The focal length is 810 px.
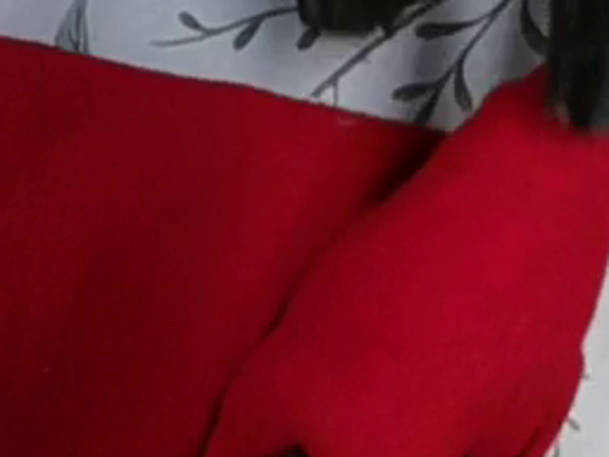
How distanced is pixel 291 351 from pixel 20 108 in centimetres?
6.7

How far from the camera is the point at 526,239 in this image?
9.1 centimetres

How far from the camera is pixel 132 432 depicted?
112 millimetres

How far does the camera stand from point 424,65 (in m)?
0.13

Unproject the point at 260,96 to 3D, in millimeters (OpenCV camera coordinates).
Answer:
(-7, -21, 126)

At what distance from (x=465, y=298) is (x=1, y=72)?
88 mm

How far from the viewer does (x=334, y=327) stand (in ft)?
0.29

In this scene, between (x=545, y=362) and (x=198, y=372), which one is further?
(x=198, y=372)

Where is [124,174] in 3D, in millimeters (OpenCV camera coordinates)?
(-28, -8, 124)

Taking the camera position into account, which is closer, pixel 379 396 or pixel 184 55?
pixel 379 396

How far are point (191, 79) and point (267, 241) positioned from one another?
3.0 cm

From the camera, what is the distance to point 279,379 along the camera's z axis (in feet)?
0.30

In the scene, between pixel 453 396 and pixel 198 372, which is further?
pixel 198 372

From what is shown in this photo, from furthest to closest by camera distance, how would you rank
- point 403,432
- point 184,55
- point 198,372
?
point 184,55 → point 198,372 → point 403,432

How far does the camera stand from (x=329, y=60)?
132 millimetres

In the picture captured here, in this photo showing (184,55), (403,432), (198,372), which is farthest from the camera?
(184,55)

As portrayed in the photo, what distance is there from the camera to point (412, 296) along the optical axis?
8.8 centimetres

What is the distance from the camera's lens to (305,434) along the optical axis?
0.09 meters

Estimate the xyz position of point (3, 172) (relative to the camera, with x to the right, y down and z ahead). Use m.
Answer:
(-0.049, -0.008, 0.125)

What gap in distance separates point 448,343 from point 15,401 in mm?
66

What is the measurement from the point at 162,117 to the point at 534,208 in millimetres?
62

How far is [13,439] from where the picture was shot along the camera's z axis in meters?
0.11

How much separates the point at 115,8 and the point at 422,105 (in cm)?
5.7
